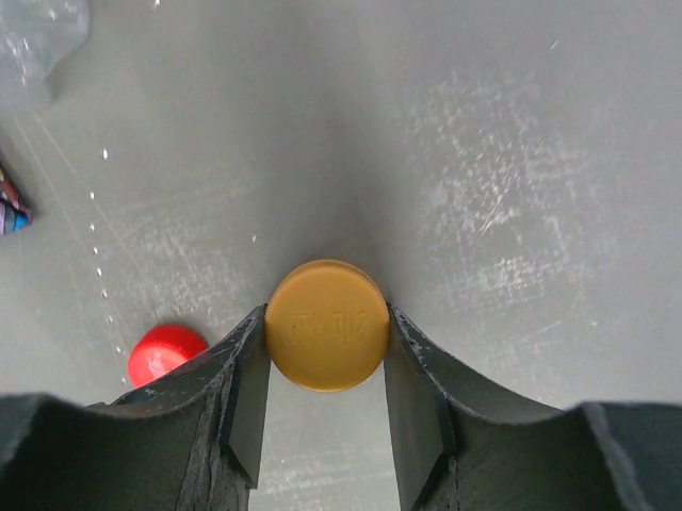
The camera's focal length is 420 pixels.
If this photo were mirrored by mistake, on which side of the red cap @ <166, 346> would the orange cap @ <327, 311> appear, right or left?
left
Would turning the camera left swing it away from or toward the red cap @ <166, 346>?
toward
